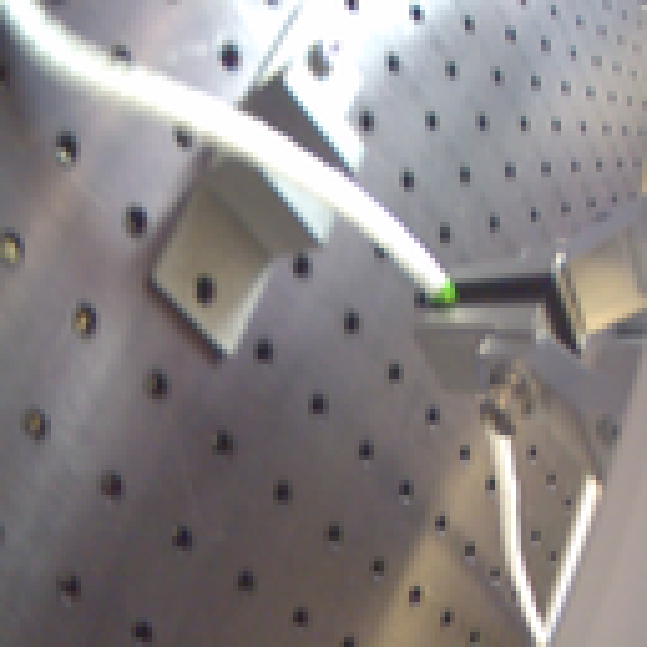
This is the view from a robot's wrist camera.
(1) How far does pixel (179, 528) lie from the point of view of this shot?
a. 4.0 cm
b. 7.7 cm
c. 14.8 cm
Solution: c
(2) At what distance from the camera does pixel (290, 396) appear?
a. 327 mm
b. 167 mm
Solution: b
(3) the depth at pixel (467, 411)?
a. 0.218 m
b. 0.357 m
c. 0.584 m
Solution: a
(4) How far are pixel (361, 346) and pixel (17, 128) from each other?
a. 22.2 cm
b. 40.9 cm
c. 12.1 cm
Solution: c
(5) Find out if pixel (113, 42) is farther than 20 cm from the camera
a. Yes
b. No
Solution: b
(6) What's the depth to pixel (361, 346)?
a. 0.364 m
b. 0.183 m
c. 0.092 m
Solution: b
